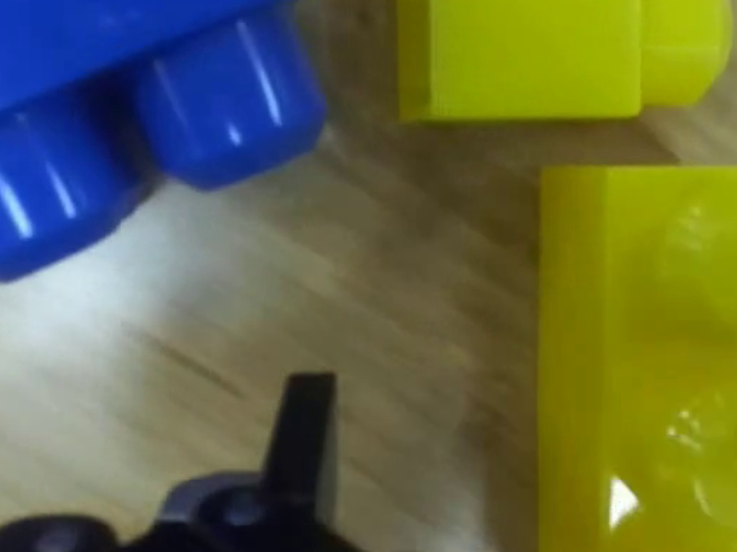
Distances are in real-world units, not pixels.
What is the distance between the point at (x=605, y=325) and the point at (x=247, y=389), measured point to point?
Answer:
I'd say 7.5 cm.
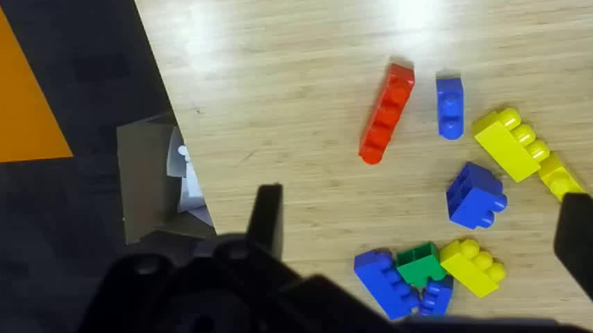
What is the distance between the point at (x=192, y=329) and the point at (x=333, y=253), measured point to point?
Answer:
I'd say 75.8 cm.
